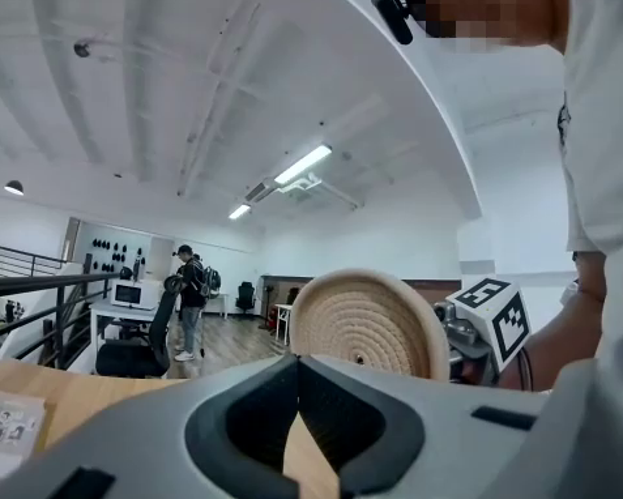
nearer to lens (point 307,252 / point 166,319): Point 166,319
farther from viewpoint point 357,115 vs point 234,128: Point 234,128
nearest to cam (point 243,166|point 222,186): Point 243,166
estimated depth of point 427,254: 2.58 meters
